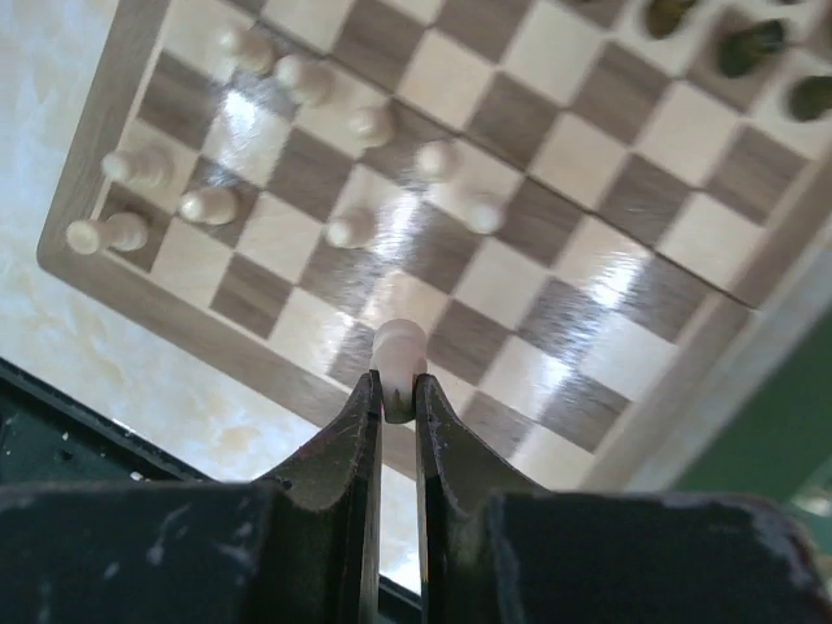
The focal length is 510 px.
**Question:** the dark pawn at column 744, row 48 how wide
[centimeters]
**Answer:** Roughly 1.2 cm.

**Question:** Which one is farther, camera-wise: the dark pawn at column 744, row 48 or the board at column 659, row 187?
**Answer:** The board.

**Question:** Calculate the distance from the dark pawn at column 744, row 48 to the board at column 659, row 187. [centimeters]
**Answer:** Roughly 5.2 cm.

**Question:** How long is the dark pawn at column 744, row 48 from one end to the other (centimeters)?
**Answer:** Roughly 2.4 cm.

